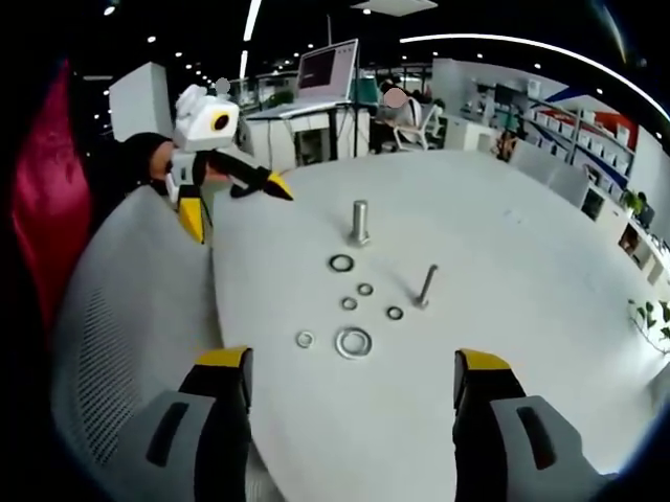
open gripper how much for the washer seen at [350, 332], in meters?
Somewhere near 0.04 meters.
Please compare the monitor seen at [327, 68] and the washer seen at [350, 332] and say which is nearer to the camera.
The washer, by the look of it.
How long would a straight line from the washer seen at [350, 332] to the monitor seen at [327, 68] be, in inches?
It comes to 34 inches.
